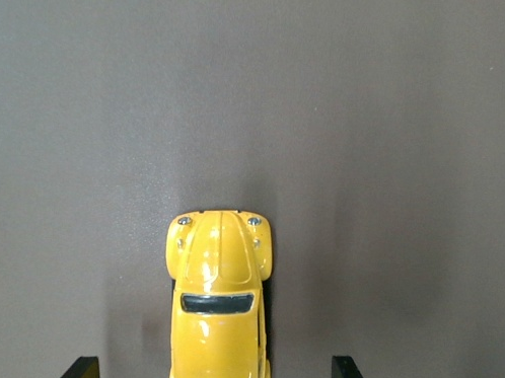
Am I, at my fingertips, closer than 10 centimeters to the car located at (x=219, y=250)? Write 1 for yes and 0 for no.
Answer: 1
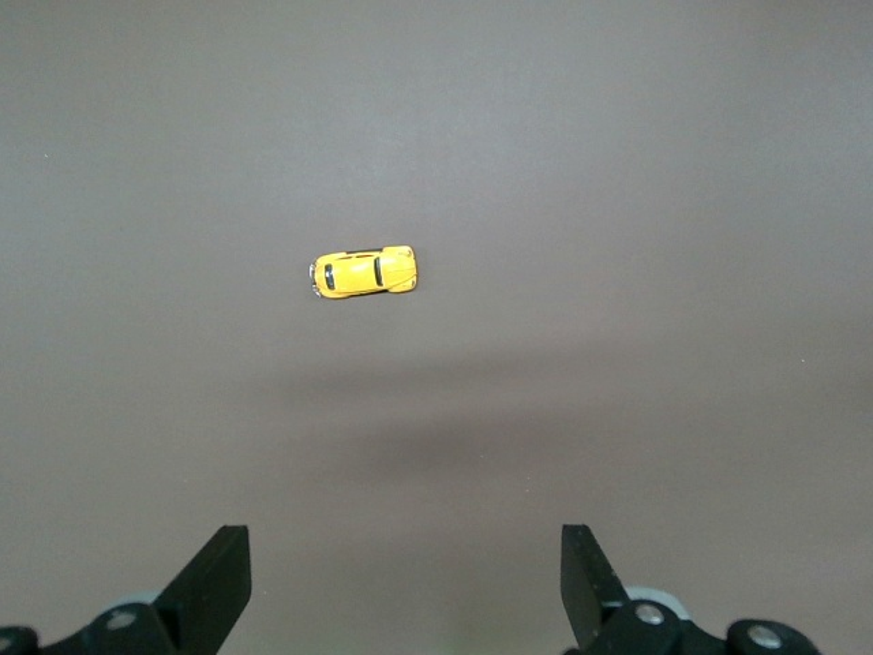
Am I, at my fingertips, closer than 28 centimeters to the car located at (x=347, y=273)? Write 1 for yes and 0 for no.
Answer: 0
